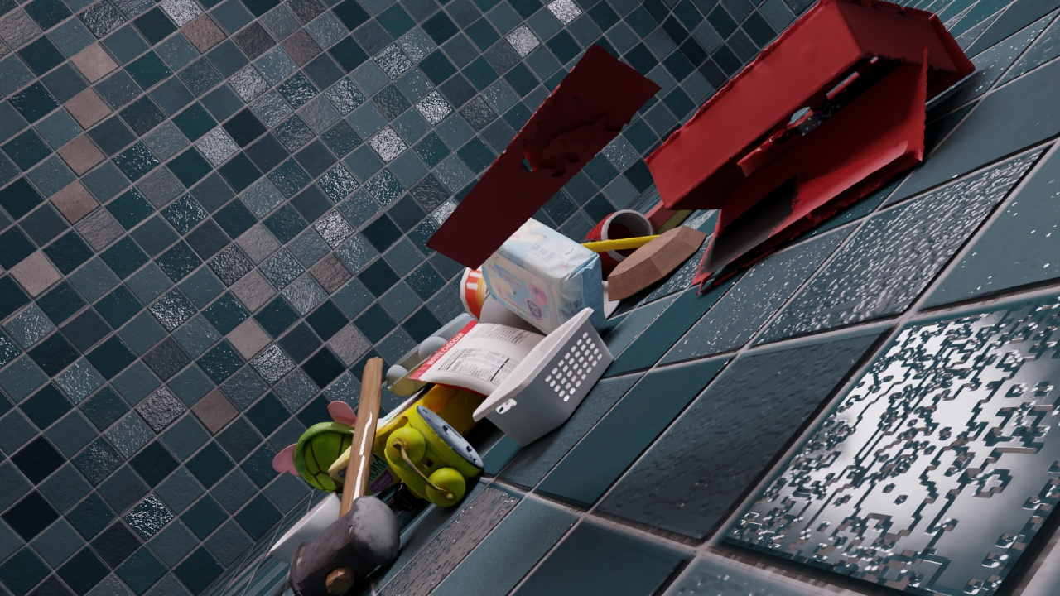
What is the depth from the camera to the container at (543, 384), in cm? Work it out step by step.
Edge pixels: (593, 310), (490, 421)
Real span across the line of sight ≈ 13.0 cm
Span in the image = √((593 - 490)² + (421 - 310)²) = 151 px
Focal length ≈ 760 px
Distance = focal length · real span / span in the image = 760 · 13.0 / 151 = 65.4 cm
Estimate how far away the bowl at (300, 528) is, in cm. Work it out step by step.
Edge pixels: (275, 557), (340, 498)
Real span across the line of sight ≈ 12.2 cm
Span in the image = √((340 - 275)² + (557 - 498)²) = 88 px
Distance = focal length · real span / span in the image = 760 · 12.2 / 88 = 105.4 cm
